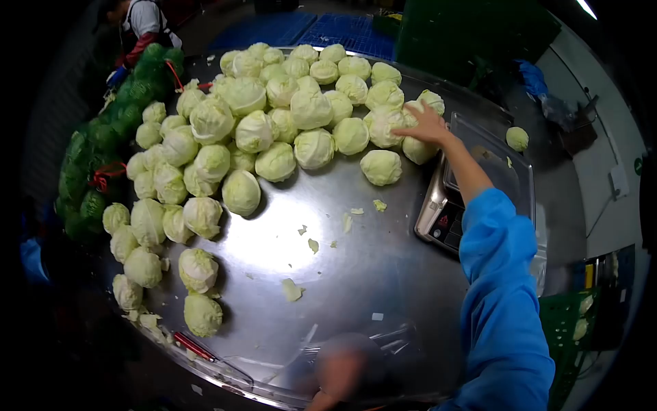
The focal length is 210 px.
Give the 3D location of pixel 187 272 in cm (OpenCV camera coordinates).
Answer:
(-31.3, 14.8, 34.2)

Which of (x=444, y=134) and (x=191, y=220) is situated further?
(x=191, y=220)

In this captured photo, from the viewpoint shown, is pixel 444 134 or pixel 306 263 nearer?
pixel 444 134

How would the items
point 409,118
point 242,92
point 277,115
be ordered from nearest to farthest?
1. point 242,92
2. point 277,115
3. point 409,118

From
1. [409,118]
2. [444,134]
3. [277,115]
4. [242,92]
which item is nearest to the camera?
[444,134]

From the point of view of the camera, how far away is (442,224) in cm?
44.1

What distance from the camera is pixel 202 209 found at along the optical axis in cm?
39.6

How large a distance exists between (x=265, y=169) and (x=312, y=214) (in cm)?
14.9

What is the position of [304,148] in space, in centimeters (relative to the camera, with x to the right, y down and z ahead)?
(-7.2, -11.7, 45.0)

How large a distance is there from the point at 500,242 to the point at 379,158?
1.025 feet

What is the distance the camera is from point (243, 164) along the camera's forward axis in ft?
1.46

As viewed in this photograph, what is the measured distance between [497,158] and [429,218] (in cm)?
28.4

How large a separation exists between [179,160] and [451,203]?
62.3 centimetres

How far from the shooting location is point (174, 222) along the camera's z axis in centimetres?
38.7

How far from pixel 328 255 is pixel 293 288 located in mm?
109

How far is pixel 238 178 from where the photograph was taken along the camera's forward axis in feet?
1.35

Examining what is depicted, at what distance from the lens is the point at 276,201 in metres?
0.49

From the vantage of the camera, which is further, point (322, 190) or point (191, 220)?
point (322, 190)

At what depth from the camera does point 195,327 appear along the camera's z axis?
12.24 inches

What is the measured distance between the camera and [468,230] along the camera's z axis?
253mm

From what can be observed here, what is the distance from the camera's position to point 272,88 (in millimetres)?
422

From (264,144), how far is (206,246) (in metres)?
0.29

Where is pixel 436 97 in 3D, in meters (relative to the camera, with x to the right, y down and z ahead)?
(0.307, -0.322, 0.543)
